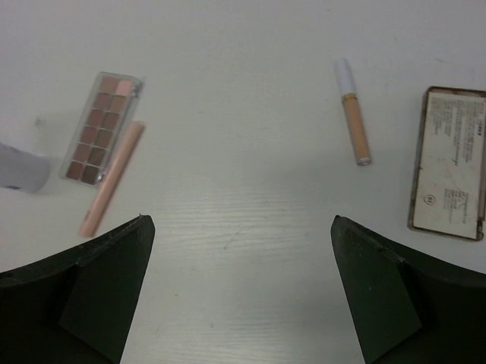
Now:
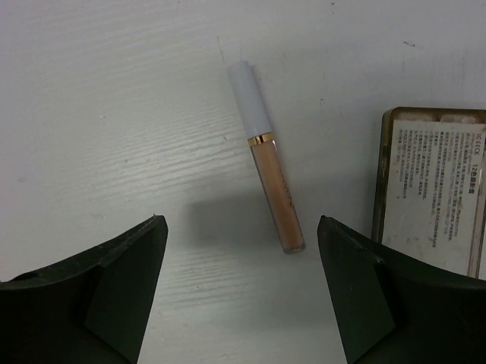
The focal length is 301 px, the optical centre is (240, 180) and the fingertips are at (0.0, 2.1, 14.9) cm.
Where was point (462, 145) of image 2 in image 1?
[472, 108]
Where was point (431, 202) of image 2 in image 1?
[453, 138]
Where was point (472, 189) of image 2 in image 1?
[480, 133]
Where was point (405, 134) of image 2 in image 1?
[435, 100]
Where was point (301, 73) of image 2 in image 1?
[374, 69]
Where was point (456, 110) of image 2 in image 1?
[467, 90]
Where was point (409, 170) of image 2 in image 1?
[439, 119]
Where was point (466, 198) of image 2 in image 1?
[476, 137]
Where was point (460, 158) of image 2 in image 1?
[471, 115]
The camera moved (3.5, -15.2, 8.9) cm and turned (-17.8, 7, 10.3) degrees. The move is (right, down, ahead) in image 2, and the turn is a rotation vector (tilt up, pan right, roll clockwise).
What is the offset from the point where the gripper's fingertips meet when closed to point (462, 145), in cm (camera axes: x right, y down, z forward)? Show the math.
Same point in image 1: (472, 108)
Lens distortion: small
Corrected for the turn = (472, 108) rotated by (17.8, -7, -10.3) degrees = (422, -33)
Disparity in y = -33 - 145 = -178 px
Pixels from centre = -33 - 180 = -213 px
Depth = (focal length × move down - pixels from centre × move ahead) / disparity = (301 × (-15.2) - (-213) × 8.9) / (-178) = (-4575.2 - (-1895.7)) / (-178) = -2679.5 / (-178) = 15.1 cm
Right of the camera ≈ 11.4 cm
Down from the camera ≈ -1.8 cm
From the fingertips = (right, down, depth) - fingertips = (11.4, -1.8, 15.1) - (0.0, 2.1, 14.9) = (11.4, -3.9, 0.2) cm
Would closing now pinch that exact spot? no
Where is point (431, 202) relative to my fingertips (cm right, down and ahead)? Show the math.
Same point in image 1: (453, 138)
Lens distortion: small
Corrected for the turn = (453, 138) rotated by (17.8, -7, -10.3) degrees = (403, 5)
Disparity in y = 5 - 202 = -197 px
Pixels from centre = 5 - 180 = -175 px
Depth = (focal length × move down - pixels from centre × move ahead) / disparity = (301 × (-15.2) - (-175) × 8.9) / (-197) = (-4575.2 - (-1557.5)) / (-197) = -3017.7 / (-197) = 15.3 cm
Right of the camera ≈ 9.9 cm
Down from the camera ≈ 1.1 cm
From the fingertips = (right, down, depth) - fingertips = (9.9, 1.1, 15.3) - (0.0, 2.1, 14.9) = (9.9, -1.0, 0.4) cm
Would closing now pinch that exact spot? no
